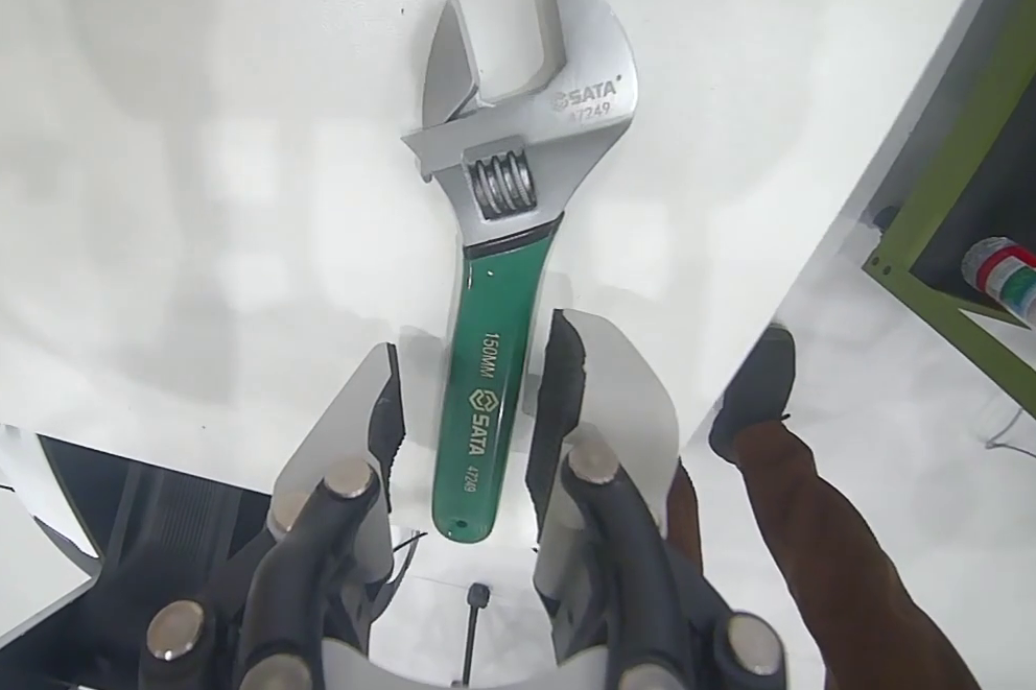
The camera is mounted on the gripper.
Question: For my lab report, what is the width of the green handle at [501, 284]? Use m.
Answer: I'd say 0.018 m.

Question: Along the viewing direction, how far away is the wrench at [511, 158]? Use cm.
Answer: It's 9.6 cm away.

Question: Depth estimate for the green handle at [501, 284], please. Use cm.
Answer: Around 11.1 cm.

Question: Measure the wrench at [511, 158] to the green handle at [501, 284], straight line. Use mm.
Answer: Roughly 27 mm in a straight line.

